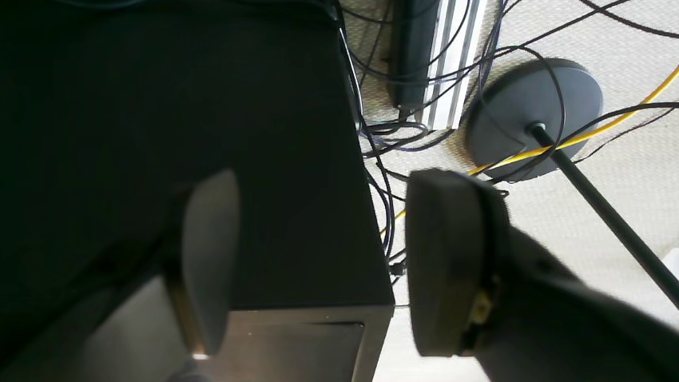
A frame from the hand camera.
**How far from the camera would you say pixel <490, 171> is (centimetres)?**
Roughly 75.7 centimetres.

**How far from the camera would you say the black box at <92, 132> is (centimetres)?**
Roughly 32.4 centimetres.

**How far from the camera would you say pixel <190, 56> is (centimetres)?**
Roughly 43.4 centimetres.

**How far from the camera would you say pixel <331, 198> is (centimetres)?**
Roughly 28.4 centimetres.

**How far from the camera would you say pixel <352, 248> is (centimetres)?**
Roughly 25.2 centimetres.

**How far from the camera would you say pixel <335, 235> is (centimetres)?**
Roughly 26.0 centimetres.

